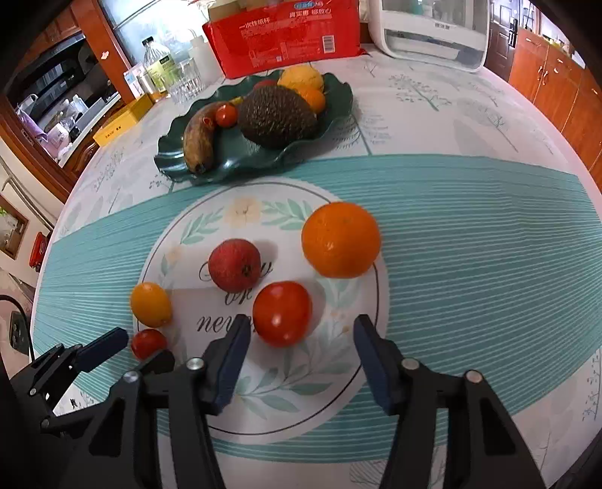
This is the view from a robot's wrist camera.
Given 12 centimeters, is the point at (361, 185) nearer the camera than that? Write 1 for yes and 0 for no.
0
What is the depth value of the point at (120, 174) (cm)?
27.4
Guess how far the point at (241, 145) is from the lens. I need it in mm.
213
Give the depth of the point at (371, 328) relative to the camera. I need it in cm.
10.2
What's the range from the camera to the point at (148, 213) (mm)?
209
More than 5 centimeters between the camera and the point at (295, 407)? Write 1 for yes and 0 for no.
1
